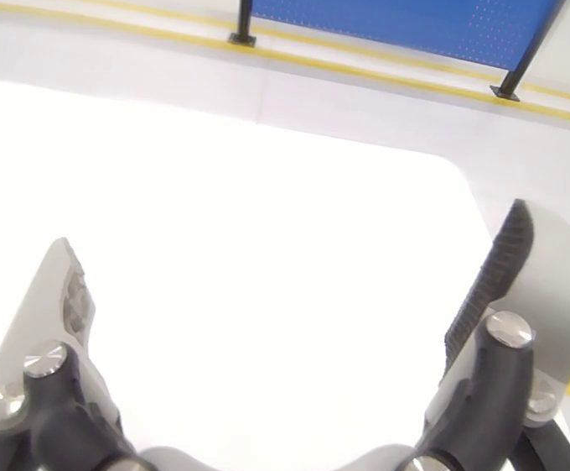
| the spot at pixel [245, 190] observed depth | 344 millimeters. |
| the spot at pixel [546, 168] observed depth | 1715 millimeters. |
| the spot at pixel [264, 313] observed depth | 265 millimeters. |
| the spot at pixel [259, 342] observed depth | 251 millimeters. |
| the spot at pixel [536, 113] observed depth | 2033 millimeters. |
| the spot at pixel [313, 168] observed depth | 380 millimeters. |
